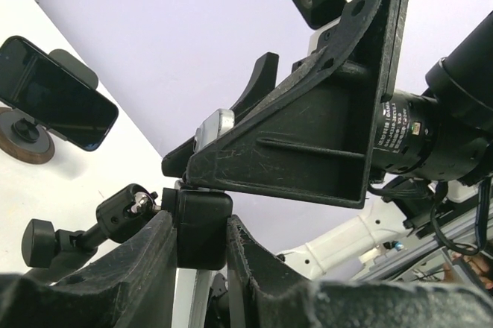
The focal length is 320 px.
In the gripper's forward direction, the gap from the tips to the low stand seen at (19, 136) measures 0.228 meters.
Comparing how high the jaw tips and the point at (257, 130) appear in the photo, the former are lower.
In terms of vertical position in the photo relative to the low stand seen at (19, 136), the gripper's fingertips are further down.
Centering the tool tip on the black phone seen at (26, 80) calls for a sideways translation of 0.212 meters left.
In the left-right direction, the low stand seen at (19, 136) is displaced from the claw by 0.249 meters left.
